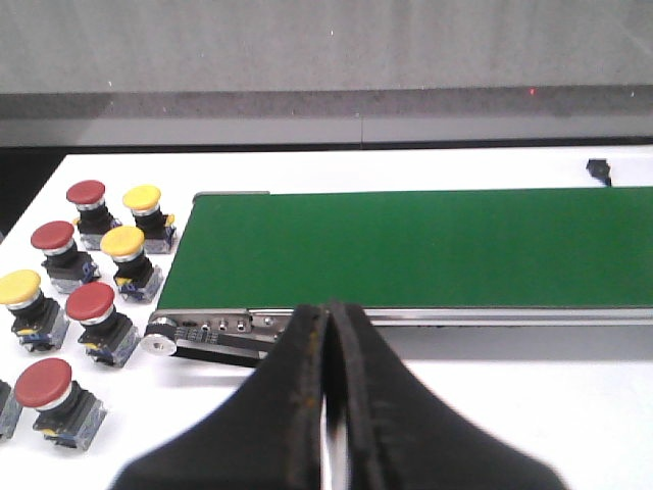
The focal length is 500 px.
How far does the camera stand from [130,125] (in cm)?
68.2

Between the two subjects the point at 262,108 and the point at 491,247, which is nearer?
the point at 491,247

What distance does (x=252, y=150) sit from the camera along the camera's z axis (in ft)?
2.301

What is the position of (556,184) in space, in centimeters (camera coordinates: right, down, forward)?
(27.6, -4.6, 60.7)

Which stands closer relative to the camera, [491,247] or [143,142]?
[491,247]

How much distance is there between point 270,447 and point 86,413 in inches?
15.29

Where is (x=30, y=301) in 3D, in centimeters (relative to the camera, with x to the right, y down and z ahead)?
(-25.0, 6.7, 42.4)

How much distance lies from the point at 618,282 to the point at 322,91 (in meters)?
0.393

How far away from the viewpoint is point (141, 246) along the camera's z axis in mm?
463

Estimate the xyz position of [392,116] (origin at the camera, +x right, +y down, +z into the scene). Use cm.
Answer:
(8.5, -13.7, 65.3)

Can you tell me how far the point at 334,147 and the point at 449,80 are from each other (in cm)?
17.4

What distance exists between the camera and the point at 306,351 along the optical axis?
0.303ft

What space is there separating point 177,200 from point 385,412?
1.909ft

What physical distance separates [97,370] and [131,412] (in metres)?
0.058

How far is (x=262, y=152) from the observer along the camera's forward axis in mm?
700

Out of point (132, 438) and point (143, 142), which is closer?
point (132, 438)

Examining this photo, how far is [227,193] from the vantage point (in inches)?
20.23

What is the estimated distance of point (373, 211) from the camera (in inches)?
19.08

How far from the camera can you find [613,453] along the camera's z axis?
0.373 m

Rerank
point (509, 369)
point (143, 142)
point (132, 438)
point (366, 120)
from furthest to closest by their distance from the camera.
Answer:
point (143, 142)
point (366, 120)
point (509, 369)
point (132, 438)

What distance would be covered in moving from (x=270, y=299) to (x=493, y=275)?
0.185m

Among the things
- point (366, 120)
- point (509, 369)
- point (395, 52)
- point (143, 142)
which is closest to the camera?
point (509, 369)

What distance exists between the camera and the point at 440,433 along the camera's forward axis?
0.067 m
